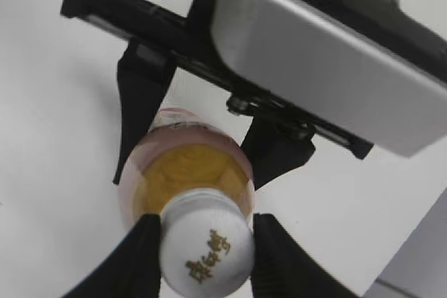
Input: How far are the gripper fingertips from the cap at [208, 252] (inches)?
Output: 0.7 inches
